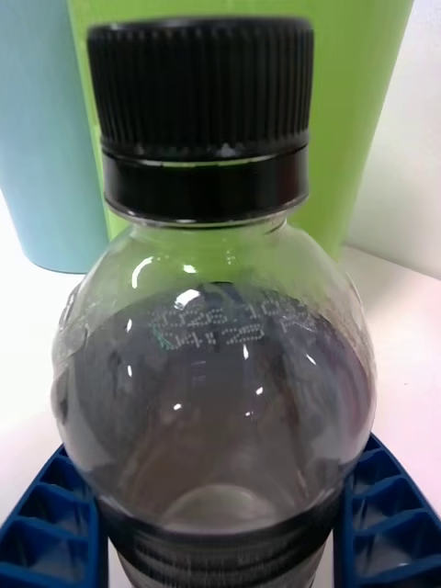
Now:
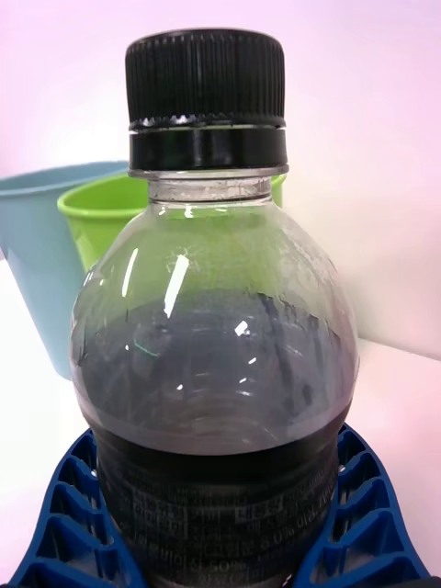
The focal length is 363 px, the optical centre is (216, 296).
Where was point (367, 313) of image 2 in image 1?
[422, 236]
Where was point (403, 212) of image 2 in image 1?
out of view
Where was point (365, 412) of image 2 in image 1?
[417, 347]
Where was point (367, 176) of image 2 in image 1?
out of view
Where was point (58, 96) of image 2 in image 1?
out of view
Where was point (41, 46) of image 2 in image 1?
out of view
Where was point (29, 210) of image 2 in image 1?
out of view
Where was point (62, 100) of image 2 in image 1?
out of view
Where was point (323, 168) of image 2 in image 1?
[421, 20]
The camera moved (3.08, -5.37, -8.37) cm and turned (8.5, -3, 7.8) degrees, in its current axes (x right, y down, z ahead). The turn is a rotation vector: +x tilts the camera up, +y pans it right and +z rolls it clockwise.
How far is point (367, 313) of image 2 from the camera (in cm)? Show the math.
Match in image 1: (422, 236)
Lens distortion: small
Without the rotation = (422, 236) rotated by (-8.5, 3, -7.8) degrees = (437, 260)
Parallax in x = 437 − 367 = 70 px
Pixels from centre = 437 − 216 = 221 px
Depth = (focal length × move right − pixels from centre × move ahead) / parallax = (363 × 3.08 − 221 × (-8.37)) / 70 = (1118.04 − (-1849.77)) / 70 = 2967.81 / 70 = 42.4 cm
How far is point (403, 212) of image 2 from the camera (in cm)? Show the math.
Match in image 1: out of view, so can't triangulate
Depth ≈ 34.8 cm
